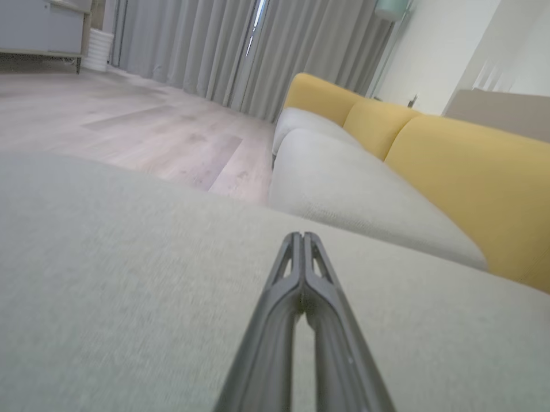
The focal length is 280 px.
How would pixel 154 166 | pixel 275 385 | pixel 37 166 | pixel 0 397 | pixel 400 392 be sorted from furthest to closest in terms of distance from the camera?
pixel 154 166 > pixel 37 166 > pixel 400 392 > pixel 0 397 > pixel 275 385

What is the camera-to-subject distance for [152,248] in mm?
257

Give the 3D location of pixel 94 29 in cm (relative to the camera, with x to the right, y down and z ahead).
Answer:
(-156.9, -154.1, 256.1)

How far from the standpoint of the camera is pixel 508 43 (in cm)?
152.6

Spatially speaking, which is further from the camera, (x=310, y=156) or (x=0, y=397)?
(x=310, y=156)

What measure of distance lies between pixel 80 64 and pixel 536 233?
3.403 metres

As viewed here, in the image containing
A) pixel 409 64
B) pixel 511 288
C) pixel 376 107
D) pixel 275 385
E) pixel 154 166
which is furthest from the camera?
pixel 409 64

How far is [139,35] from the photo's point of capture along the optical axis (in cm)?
326.9

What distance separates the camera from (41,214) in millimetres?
262

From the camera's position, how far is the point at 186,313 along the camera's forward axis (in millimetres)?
204

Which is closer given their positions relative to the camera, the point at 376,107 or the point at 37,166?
the point at 37,166

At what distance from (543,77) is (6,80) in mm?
3020

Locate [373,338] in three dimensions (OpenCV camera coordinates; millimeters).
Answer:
(85, 115, 231)

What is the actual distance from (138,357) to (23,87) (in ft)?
7.331

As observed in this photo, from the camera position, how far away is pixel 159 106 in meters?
2.406

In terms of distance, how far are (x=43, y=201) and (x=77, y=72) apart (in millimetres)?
2824

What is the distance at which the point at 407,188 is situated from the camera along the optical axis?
3.240ft

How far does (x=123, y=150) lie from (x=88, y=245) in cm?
129.9

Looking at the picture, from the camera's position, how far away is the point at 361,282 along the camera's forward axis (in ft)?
0.995

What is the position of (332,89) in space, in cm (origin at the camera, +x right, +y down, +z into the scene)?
(54.2, -109.5, 263.3)

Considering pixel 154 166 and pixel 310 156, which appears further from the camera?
pixel 154 166

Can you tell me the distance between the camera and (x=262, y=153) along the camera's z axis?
2137mm

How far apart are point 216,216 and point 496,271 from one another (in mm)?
772
